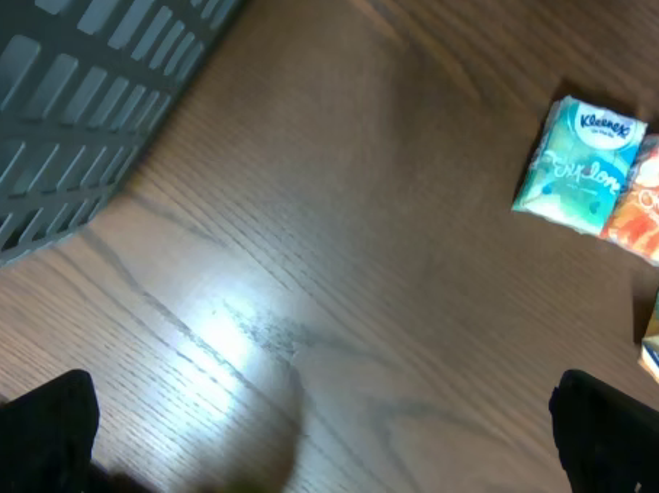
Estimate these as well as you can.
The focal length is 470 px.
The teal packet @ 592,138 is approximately 0.055 meters in width.
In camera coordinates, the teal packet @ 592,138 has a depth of 0.281 meters.
